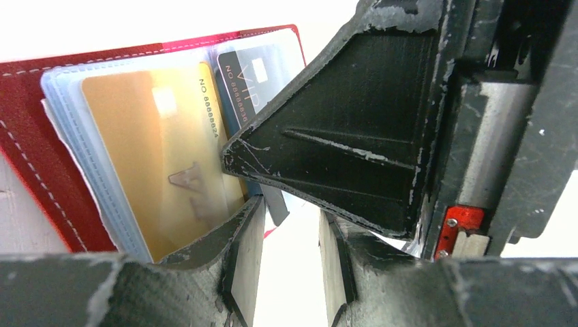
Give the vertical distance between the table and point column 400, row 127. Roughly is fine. 83 millimetres.
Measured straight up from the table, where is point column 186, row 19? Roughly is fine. 0 millimetres.
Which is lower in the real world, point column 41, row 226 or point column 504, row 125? Point column 41, row 226.
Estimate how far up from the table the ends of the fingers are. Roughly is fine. 19 millimetres.
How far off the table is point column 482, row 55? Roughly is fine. 103 millimetres.
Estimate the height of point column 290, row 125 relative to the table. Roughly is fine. 47 millimetres.
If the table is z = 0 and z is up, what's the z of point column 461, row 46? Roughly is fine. 100 millimetres.
